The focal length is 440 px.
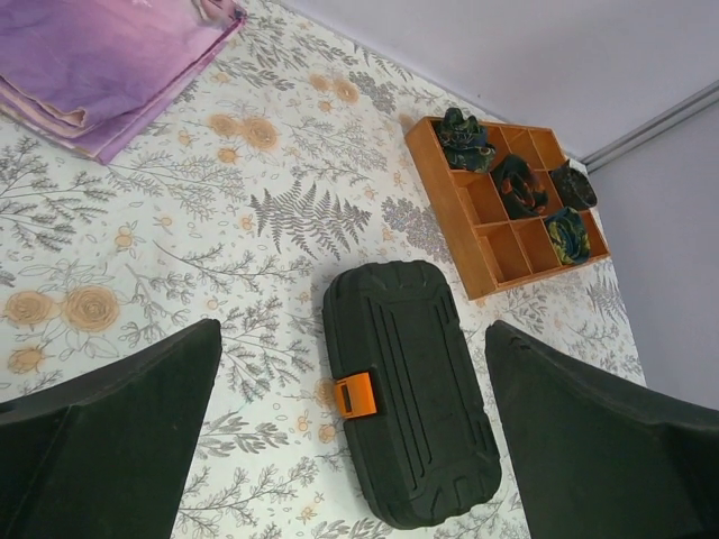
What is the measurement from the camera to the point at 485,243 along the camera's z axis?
0.641 meters

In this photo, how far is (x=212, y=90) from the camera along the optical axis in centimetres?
48.6

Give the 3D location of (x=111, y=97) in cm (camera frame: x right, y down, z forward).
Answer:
(-23.0, -16.4, 39.7)

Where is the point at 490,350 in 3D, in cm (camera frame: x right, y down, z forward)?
(4.3, 2.5, 14.6)

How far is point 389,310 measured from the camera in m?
0.424

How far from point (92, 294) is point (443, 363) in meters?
0.319

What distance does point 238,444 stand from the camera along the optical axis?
14.54 inches

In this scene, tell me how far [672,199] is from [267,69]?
2.580 feet

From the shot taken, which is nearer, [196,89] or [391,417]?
[391,417]

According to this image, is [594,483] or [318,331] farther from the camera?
[318,331]

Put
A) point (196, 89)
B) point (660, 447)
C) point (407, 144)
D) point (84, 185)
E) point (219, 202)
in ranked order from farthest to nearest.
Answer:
point (407, 144)
point (196, 89)
point (219, 202)
point (84, 185)
point (660, 447)

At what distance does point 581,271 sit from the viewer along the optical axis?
78.2 centimetres

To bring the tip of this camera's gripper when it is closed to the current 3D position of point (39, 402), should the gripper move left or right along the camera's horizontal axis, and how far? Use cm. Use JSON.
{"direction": "left", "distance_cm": 5.6}

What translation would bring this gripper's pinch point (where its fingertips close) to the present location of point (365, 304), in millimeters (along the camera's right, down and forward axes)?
(7, 9, 262)

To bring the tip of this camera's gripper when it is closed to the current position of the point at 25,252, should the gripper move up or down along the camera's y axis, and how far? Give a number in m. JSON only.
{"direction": "up", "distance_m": 0.037}

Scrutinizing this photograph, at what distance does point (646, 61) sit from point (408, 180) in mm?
502

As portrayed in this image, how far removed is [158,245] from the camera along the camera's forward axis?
392mm

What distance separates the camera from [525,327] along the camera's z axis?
63.7cm

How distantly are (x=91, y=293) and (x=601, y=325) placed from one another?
2.485 ft

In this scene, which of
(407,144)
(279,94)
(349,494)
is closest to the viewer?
(349,494)

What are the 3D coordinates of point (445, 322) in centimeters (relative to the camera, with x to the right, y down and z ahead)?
(8.7, 5.0, 45.9)

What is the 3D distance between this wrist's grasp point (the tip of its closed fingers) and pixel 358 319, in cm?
26.0

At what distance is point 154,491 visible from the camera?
0.338 feet

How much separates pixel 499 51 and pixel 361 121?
295mm

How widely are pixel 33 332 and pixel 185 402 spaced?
277 millimetres

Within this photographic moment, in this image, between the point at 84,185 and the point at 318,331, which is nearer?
the point at 84,185

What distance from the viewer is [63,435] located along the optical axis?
0.071 m
